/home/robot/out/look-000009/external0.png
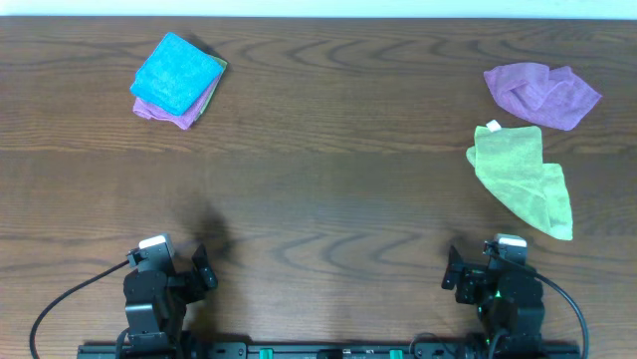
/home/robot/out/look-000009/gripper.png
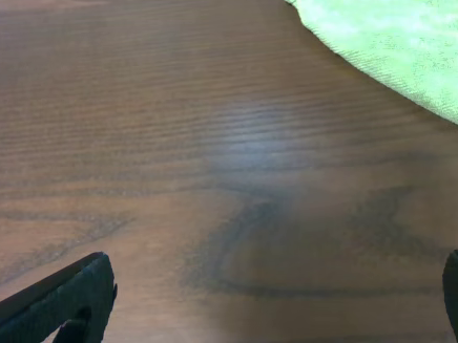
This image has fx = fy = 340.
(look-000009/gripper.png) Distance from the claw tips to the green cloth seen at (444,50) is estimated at 7.6 inches.
